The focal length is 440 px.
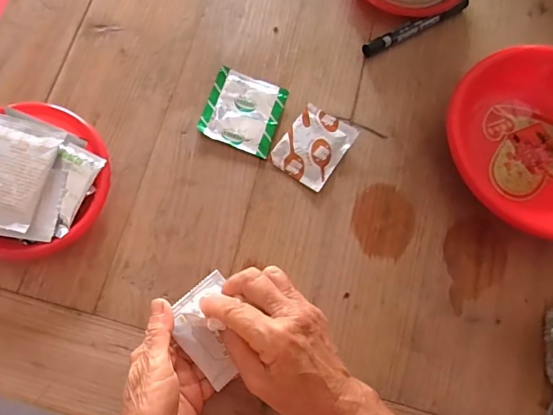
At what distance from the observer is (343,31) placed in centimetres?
49.5

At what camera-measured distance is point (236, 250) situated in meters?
0.401

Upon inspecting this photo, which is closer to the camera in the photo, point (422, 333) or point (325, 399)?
point (325, 399)

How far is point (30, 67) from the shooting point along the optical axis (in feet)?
1.398

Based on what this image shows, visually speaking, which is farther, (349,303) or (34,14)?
(34,14)

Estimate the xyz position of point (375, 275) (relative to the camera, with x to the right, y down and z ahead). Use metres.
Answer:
(0.091, 0.064, 0.412)

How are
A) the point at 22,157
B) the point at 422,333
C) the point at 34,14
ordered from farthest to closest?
the point at 34,14 > the point at 422,333 > the point at 22,157

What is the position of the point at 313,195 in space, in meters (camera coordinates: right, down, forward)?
(0.035, -0.011, 0.427)

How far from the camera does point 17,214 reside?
0.349m

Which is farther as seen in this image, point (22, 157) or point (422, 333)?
point (422, 333)

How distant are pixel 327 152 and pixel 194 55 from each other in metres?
0.172

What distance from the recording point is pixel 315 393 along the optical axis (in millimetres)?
279

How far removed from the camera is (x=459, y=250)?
432mm

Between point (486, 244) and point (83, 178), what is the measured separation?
383 mm

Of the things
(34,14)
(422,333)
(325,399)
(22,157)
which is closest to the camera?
(325,399)

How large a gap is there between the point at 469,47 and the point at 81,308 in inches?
19.12

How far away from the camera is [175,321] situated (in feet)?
1.109

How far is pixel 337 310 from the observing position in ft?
1.300

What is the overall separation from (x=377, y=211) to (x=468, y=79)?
0.483 ft

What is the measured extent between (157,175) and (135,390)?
0.201m

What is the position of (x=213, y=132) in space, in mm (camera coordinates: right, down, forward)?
(-63, -73, 430)

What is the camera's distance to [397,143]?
459mm

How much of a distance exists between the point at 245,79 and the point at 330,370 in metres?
0.298
